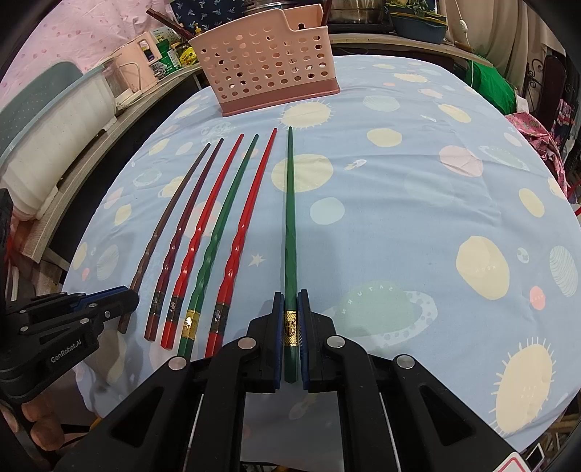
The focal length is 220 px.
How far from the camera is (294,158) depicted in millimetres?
200

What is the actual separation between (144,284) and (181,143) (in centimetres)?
23.2

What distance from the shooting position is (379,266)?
0.422 feet

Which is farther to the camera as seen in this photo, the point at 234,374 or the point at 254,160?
the point at 254,160

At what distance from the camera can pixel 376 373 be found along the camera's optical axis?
0.203 feet

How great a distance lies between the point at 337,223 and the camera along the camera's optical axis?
0.152 m

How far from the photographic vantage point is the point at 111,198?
0.905 feet

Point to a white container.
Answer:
(54, 123)

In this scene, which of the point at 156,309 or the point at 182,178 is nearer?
the point at 156,309

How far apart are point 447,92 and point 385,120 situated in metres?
0.183

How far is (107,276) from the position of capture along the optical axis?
0.602ft

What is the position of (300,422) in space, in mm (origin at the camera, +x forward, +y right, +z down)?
(91, 4, 94)

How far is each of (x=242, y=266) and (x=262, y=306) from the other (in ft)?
0.108

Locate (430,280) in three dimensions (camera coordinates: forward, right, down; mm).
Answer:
(116, 82, 22)

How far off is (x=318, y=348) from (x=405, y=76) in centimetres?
44.3

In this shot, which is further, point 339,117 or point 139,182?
point 139,182

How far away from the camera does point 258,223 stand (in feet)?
0.550

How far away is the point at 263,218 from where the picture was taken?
6.66 inches
